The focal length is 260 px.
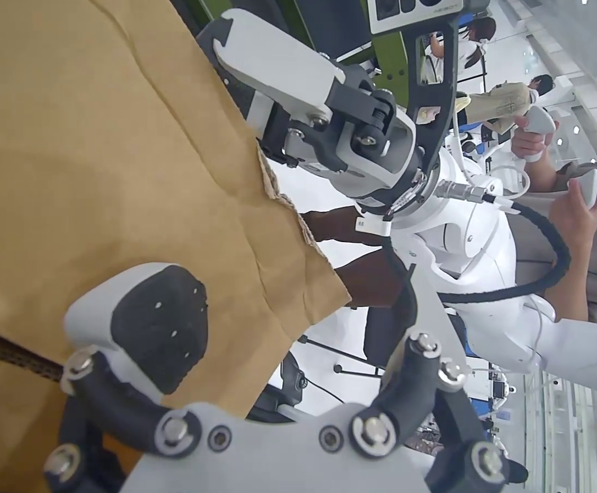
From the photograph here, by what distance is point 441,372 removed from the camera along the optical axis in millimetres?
82

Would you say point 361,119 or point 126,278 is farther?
point 361,119

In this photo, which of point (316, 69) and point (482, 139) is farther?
point (482, 139)

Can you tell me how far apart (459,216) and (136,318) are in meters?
0.227

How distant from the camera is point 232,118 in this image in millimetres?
122

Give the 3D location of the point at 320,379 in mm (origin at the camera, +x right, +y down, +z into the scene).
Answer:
(143, 869, 1699)

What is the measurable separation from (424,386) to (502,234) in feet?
0.846

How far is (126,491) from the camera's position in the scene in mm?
46

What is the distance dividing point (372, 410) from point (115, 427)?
0.201 ft

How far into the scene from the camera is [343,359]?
6.449 ft

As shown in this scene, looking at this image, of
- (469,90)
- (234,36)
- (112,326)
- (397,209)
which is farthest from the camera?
(469,90)

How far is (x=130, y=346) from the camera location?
76 mm

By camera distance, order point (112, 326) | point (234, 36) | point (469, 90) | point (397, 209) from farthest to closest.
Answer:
point (469, 90) → point (397, 209) → point (234, 36) → point (112, 326)

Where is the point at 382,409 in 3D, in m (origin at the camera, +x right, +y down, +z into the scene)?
(0.022, 0.042, 0.066)

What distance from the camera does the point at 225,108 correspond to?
0.119m

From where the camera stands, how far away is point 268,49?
106 millimetres

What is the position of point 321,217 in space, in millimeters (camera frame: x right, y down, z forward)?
(88, -112, 1038)

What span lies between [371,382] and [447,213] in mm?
2462

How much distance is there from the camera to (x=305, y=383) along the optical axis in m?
0.932

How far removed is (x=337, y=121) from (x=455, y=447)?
0.129 meters

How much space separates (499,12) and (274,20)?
607.9 cm

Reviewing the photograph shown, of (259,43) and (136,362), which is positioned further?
(259,43)

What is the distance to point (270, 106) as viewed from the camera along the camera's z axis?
0.131 meters
